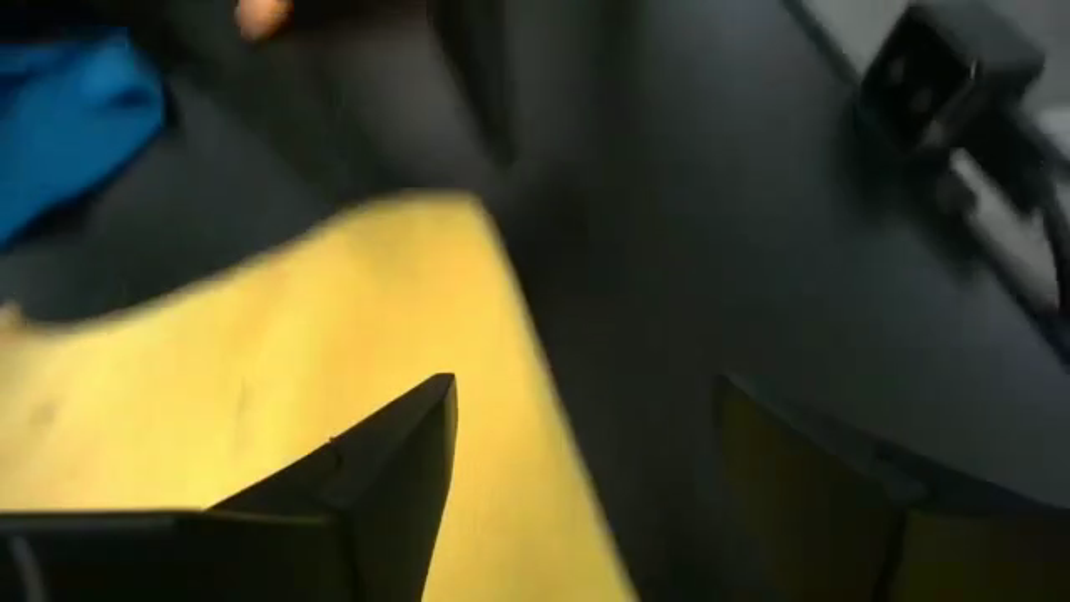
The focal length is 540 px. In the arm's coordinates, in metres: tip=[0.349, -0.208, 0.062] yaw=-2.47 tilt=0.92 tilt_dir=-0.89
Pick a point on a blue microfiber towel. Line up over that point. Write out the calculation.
Blue microfiber towel: pixel (79, 84)
Where the gripper would land: (577, 486)
Gap right in the picture ≈ -0.248 m
Gap up in the picture ≈ 0.201 m
Picture right, in the arm's axes = (cos(yaw), sin(yaw)) = (cos(-2.47), sin(-2.47)) = (-0.783, -0.622)
Picture up, in the arm's axes = (-sin(yaw), cos(yaw)) = (0.622, -0.783)
Move = gap right × picture right + gap up × picture up = -0.248 × (-0.783, -0.622) + 0.201 × (0.622, -0.783) = (0.319, -0.003) m
Target = tip + move = (0.349, -0.208) + (0.319, -0.003) = (0.668, -0.211) m
Distance to move = √(0.319² + (-0.003)²) = 0.319 m
Lined up before the move (within 0.02 m)? 0.319 ≥ 0.02, so no
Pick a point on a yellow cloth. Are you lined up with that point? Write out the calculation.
Yellow cloth: pixel (169, 400)
Where the gripper would land: (577, 486)
Gap right in the picture ≈ -0.140 m
Gap up in the picture ≈ 0.030 m
Picture right, in the arm's axes = (cos(yaw), sin(yaw)) = (cos(-2.47), sin(-2.47)) = (-0.783, -0.622)
Picture up, in the arm's axes = (-sin(yaw), cos(yaw)) = (0.622, -0.783)
Move = gap right × picture right + gap up × picture up = -0.140 × (-0.783, -0.622) + 0.030 × (0.622, -0.783) = (0.128, 0.064) m
Target = tip + move = (0.349, -0.208) + (0.128, 0.064) = (0.477, -0.144) m
Distance to move = √(0.128² + 0.064²) = 0.143 m
Lined up (within 0.02 m)? 0.143 ≥ 0.02, so no
